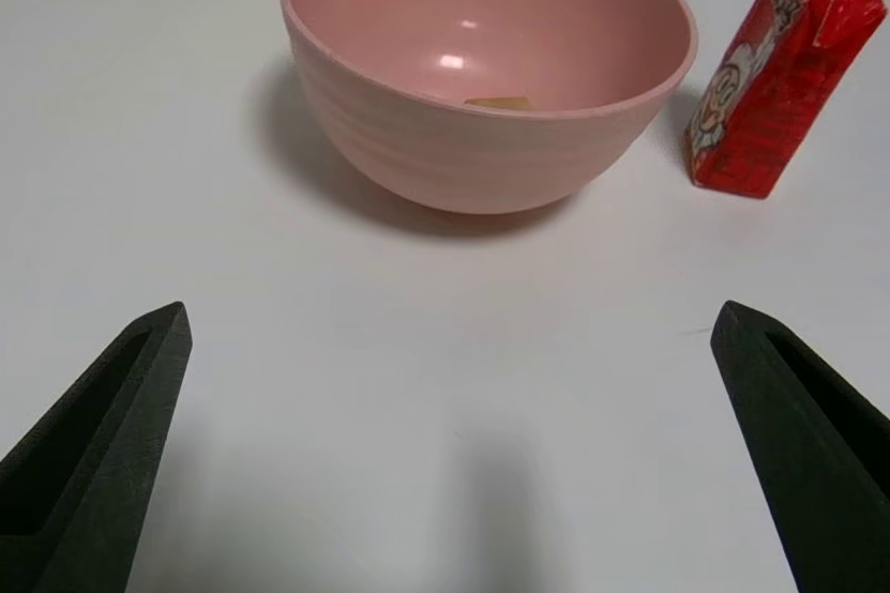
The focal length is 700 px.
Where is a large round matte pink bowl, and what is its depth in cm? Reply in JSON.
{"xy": [423, 37], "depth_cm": 31.9}
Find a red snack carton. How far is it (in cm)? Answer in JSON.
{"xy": [818, 11], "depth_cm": 24.3}
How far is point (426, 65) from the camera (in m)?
0.32
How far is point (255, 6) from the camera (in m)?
0.37
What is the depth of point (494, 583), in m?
0.20
